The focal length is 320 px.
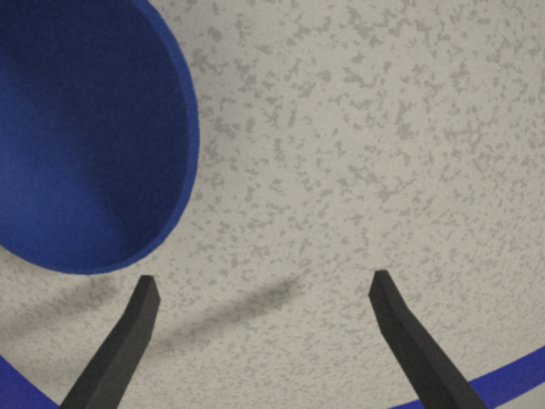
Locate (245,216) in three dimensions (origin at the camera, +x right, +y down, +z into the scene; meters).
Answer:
(-0.012, 0.005, 0.142)

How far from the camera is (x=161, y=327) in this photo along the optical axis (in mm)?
180

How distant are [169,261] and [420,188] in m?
0.127

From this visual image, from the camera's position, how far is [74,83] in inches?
3.99

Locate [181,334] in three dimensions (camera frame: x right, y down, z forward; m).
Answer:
(-0.057, 0.081, 0.184)

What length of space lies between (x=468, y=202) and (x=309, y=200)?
0.284 ft

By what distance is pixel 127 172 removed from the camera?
0.121 meters

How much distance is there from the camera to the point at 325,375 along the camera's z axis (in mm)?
222

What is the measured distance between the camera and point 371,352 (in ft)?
0.691

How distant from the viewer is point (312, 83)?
114 mm

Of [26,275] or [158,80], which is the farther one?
[26,275]

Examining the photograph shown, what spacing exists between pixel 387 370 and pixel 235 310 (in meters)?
0.150

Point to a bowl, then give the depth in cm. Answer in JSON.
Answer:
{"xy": [66, 127], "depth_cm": 11.0}

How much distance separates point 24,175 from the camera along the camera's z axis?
0.370 feet

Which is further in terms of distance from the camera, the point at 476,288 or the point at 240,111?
the point at 476,288

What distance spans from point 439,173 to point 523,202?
7.3 centimetres

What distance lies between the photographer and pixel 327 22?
102mm

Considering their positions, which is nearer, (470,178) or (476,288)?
(470,178)
